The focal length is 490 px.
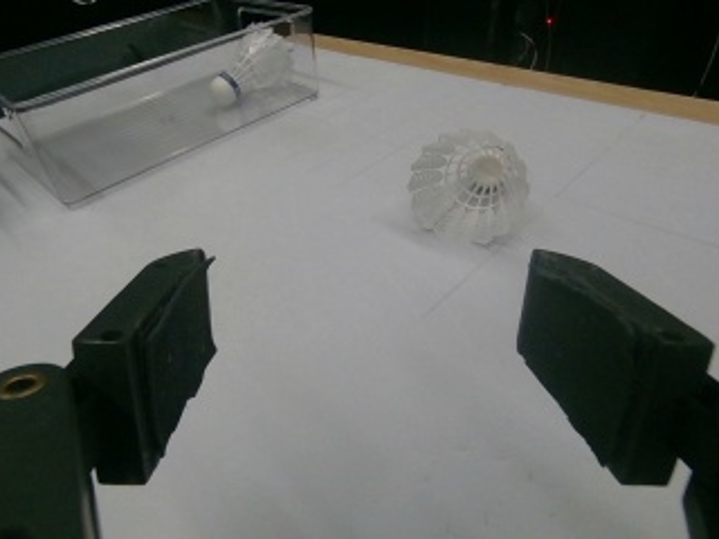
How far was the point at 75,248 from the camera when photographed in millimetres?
294

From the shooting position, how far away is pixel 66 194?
32.6 centimetres

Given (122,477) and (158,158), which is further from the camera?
(158,158)

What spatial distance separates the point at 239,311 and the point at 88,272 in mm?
105

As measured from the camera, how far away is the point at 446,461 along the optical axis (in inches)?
7.14

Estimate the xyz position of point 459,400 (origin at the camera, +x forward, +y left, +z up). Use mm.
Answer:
(201, -40, -54)

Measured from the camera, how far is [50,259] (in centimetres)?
28.7

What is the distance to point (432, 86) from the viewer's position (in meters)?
0.46

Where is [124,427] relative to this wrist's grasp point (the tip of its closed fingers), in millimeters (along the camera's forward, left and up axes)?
(-45, 33, -19)

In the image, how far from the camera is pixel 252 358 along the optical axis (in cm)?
22.2

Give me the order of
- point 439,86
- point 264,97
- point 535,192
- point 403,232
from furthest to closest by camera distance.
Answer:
1. point 439,86
2. point 264,97
3. point 535,192
4. point 403,232

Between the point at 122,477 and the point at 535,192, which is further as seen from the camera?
the point at 535,192

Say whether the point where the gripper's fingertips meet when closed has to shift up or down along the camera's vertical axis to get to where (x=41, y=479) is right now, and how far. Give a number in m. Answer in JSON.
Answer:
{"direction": "down", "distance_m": 0.017}

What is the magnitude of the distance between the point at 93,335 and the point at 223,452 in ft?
0.46

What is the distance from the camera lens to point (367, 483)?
175mm

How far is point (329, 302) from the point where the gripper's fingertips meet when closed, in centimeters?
13.8

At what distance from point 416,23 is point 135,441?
6.166 feet

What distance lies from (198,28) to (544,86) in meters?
0.34

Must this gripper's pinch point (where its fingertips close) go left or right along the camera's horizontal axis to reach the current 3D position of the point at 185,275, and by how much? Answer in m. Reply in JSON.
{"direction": "left", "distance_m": 0.031}

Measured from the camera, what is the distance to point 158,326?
0.07 metres

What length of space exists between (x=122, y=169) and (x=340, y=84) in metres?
0.23

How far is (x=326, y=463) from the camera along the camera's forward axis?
18.2 cm

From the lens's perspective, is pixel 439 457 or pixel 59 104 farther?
pixel 59 104

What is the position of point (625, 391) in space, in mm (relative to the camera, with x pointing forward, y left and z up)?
(75, -40, -18)

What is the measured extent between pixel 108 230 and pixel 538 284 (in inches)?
11.51

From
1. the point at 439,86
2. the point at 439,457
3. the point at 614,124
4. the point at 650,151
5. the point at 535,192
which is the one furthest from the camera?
the point at 439,86

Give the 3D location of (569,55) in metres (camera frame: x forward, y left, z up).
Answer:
(1.770, -0.741, 0.762)
